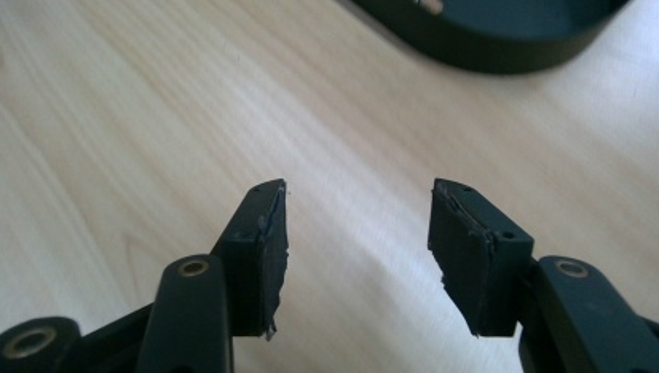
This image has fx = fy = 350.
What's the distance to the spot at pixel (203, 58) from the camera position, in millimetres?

about 203 mm

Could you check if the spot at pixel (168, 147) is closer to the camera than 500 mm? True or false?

true

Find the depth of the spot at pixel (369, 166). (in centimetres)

about 17.7 cm

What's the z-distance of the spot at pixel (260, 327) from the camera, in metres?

about 0.077 m

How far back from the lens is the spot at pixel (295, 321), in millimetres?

about 151 mm

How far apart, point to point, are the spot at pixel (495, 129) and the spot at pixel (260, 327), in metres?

about 0.162 m

